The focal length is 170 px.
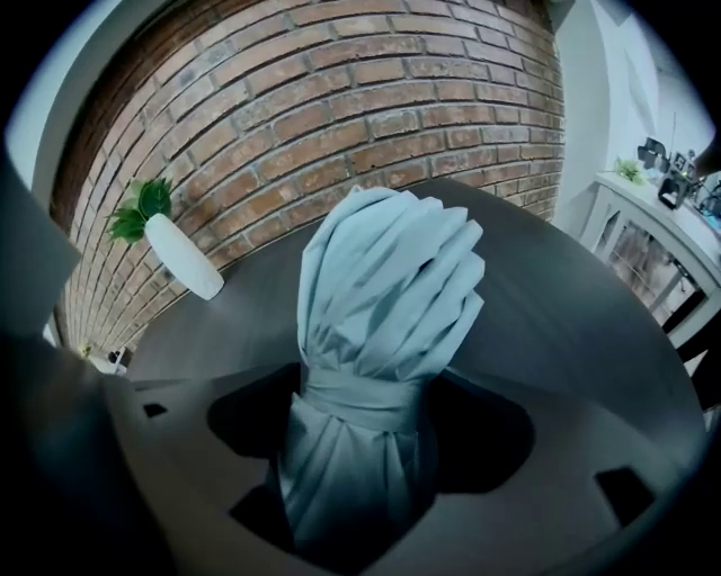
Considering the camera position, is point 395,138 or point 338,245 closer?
point 338,245

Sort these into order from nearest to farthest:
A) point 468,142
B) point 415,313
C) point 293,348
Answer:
point 415,313 → point 293,348 → point 468,142

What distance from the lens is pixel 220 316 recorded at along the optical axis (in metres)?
0.24

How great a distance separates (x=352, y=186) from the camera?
35.1 cm

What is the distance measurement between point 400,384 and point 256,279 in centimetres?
30.7

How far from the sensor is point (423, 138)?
0.30m

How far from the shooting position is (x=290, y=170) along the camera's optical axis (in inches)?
11.87

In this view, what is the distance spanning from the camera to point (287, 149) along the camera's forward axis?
273 millimetres

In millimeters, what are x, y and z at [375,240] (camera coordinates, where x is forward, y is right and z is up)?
(80, 7, 21)

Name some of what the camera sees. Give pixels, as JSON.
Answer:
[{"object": "strap", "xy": [364, 404]}, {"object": "umbrella", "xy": [383, 327]}]

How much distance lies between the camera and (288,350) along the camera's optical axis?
160mm

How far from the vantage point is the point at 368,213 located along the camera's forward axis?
81 millimetres

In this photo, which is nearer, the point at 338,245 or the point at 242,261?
the point at 338,245

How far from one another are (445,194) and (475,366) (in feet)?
1.04

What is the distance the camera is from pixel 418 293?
72 mm

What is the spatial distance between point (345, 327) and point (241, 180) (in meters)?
0.40

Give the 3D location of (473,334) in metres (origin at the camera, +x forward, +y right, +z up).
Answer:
(0.117, 0.089, -0.041)

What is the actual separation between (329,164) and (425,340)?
37.9cm
